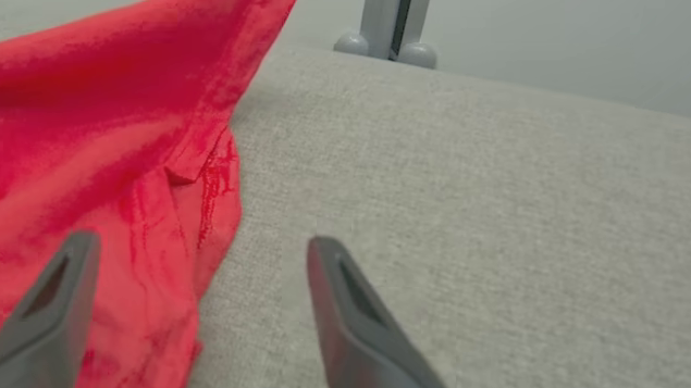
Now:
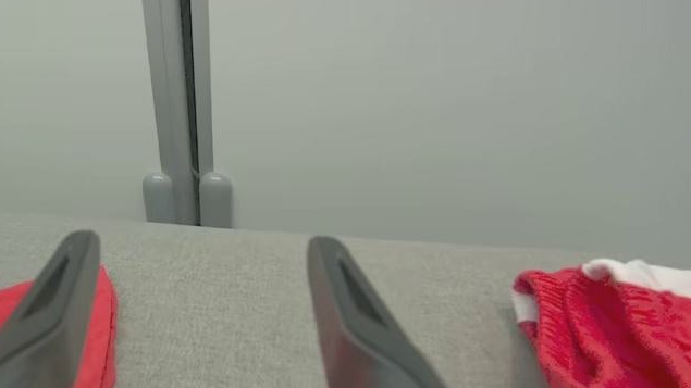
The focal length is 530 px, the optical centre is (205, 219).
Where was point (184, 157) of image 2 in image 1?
[389, 24]
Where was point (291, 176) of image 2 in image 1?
[509, 59]
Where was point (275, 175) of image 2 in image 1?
[491, 55]
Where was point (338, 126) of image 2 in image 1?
[590, 3]
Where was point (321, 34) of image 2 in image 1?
out of view
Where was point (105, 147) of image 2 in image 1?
out of view
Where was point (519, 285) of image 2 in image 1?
out of view
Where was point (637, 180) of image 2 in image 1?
out of view
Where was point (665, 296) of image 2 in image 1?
out of view
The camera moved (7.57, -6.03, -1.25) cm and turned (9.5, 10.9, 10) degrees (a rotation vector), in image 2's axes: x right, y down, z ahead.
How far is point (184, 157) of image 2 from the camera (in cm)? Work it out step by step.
In image 1: (389, 24)
Lens distortion: small
With the camera's turn undone = (389, 24) rotated by (-9.5, -10.9, -10) degrees = (251, 107)
Shift in x = 251 - 184 = 67 px
Pixels from centre = 251 - 205 = 46 px
Depth = (focal length × move right - pixels from centre × move ahead) / shift = (530 × 7.57 - 46 × (-1.25)) / 67 = (4012.1 - (-57.5)) / 67 = 4069.6 / 67 = 60.7 cm
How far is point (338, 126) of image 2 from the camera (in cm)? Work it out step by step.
In image 1: (590, 3)
Lens distortion: too large to triangulate
Depth by eye ≈ 55.4 cm
